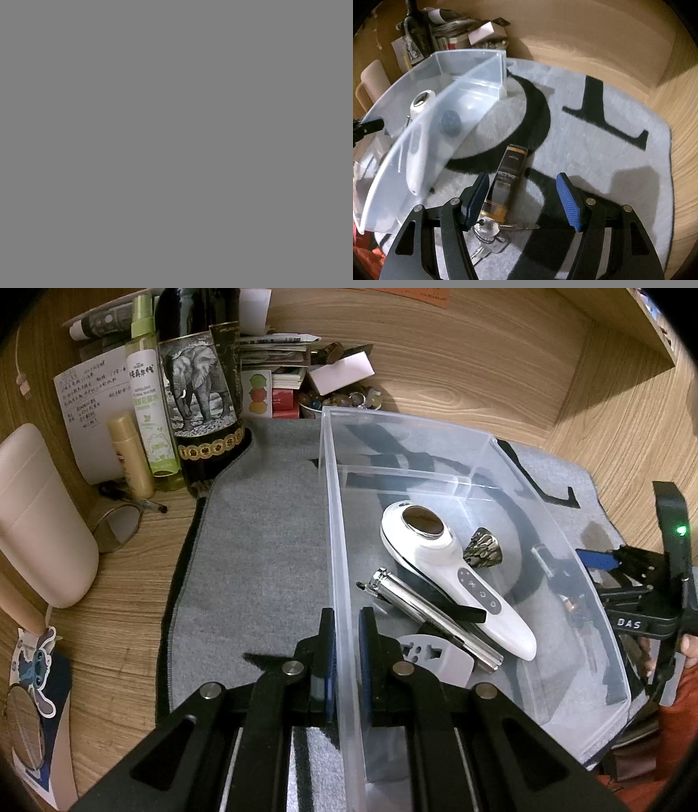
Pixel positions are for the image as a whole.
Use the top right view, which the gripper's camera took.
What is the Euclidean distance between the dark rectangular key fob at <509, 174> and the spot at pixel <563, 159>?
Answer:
6.4cm
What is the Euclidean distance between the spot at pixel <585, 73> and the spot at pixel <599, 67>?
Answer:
4.3cm
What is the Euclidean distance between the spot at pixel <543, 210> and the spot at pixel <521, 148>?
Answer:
6.8cm
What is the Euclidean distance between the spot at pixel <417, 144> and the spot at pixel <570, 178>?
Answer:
15.2cm
